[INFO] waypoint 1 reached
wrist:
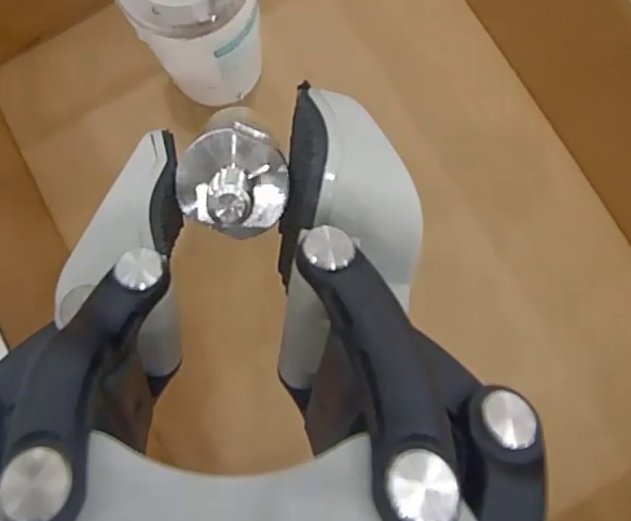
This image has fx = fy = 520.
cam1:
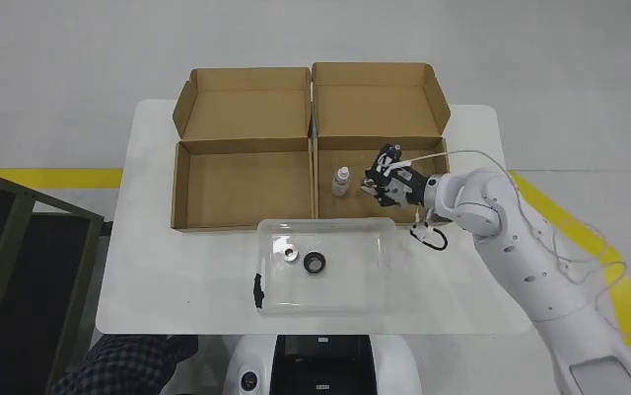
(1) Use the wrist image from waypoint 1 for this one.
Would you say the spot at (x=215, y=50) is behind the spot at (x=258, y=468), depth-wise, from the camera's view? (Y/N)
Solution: N
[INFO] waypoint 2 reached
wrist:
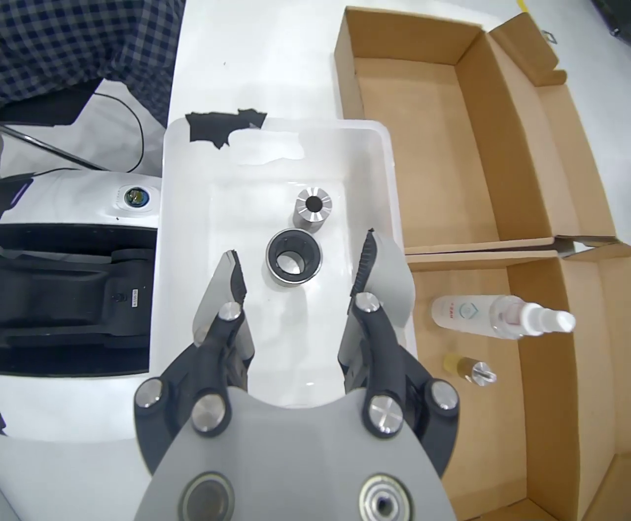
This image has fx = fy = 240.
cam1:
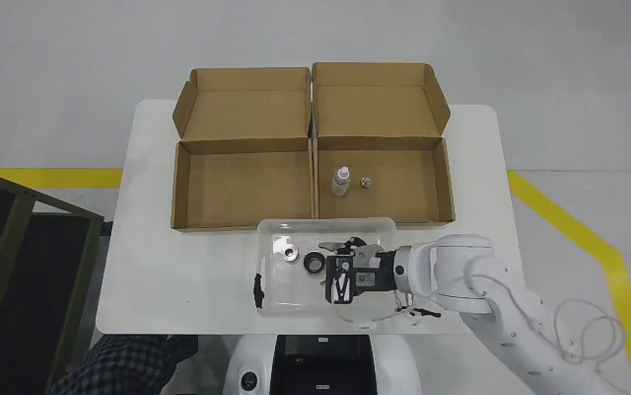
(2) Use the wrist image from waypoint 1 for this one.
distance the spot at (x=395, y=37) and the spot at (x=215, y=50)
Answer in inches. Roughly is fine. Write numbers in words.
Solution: four inches
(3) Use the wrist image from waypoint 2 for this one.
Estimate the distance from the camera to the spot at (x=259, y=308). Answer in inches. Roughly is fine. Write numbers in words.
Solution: eleven inches
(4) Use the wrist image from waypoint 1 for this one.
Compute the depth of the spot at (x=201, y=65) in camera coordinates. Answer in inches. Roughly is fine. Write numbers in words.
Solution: six inches
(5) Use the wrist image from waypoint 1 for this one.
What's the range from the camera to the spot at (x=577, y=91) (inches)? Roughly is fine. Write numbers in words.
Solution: eight inches
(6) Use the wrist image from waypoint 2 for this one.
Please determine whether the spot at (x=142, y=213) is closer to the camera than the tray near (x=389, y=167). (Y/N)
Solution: N
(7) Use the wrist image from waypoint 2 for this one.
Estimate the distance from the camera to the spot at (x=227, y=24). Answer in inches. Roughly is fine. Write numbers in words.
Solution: thirteen inches
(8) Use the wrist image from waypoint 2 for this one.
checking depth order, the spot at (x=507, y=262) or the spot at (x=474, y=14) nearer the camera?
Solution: the spot at (x=507, y=262)
